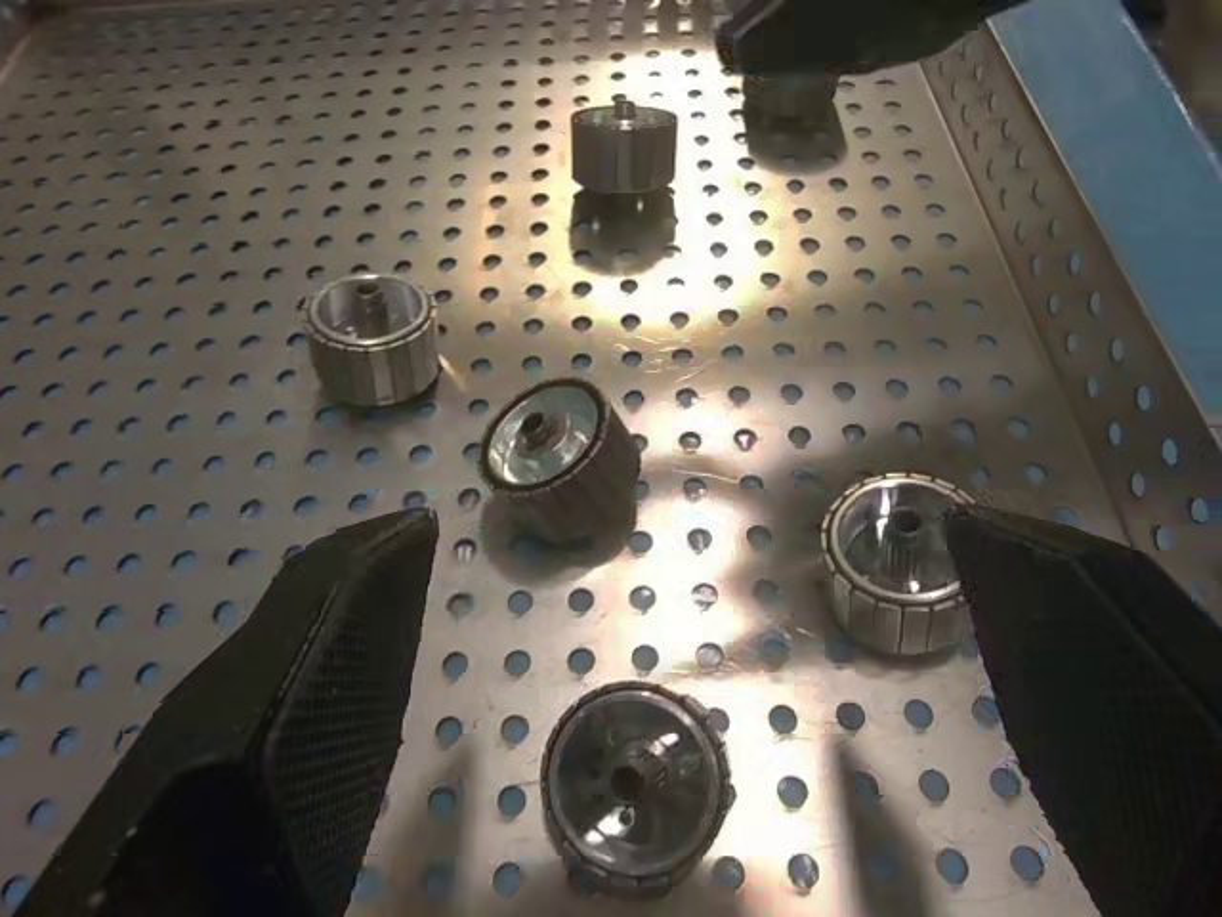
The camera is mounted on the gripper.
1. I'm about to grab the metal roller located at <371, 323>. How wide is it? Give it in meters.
Close to 0.035 meters.
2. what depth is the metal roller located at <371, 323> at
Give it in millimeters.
Approximately 217 millimeters.
